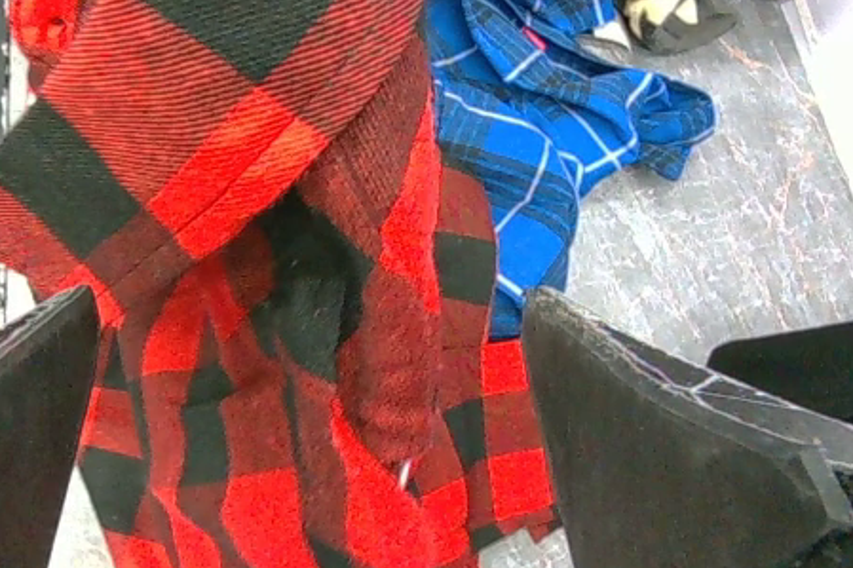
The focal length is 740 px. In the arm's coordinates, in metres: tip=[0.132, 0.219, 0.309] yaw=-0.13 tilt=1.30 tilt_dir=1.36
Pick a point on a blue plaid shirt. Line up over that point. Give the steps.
Blue plaid shirt: at (538, 118)
Going straight down, the gripper lands at: (160, 455)
Error right in the picture ≈ 0.248 m
Error up in the picture ≈ 0.237 m
Picture right, in the arm's axes = (cos(yaw), sin(yaw)) = (cos(-0.13), sin(-0.13)) = (0.992, -0.130)
Picture up, in the arm's axes = (-sin(yaw), cos(yaw)) = (0.130, 0.992)
Move = error right × picture right + error up × picture up = 0.248 × (0.992, -0.130) + 0.237 × (0.130, 0.992) = (0.277, 0.203) m
Goal = tip + move = (0.132, 0.219) + (0.277, 0.203) = (0.409, 0.422) m
Length of the move = √(0.277² + 0.203²) = 0.343 m
Already lined up (within 0.02 m)? 0.343 ≥ 0.02, so no
